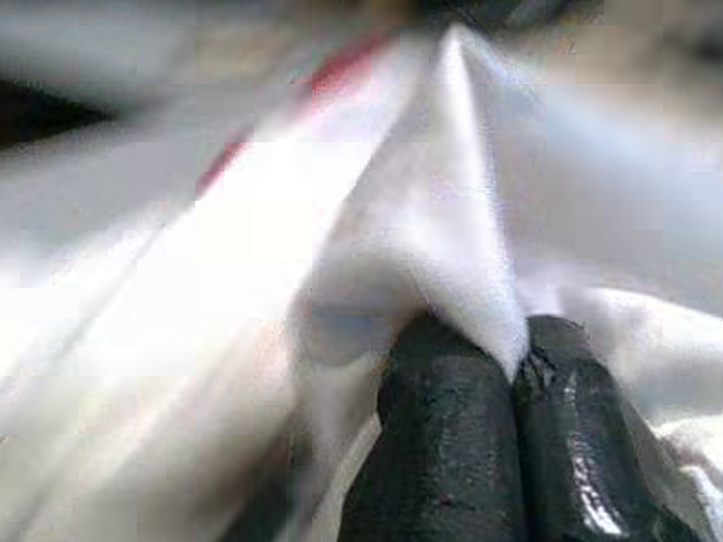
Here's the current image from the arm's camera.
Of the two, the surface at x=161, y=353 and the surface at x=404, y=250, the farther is the surface at x=161, y=353.
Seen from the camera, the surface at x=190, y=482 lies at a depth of 199 millimeters.
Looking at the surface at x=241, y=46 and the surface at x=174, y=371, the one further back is the surface at x=241, y=46.
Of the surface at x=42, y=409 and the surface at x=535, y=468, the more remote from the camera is the surface at x=42, y=409.
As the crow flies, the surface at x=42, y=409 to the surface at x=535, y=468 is 200 millimeters.
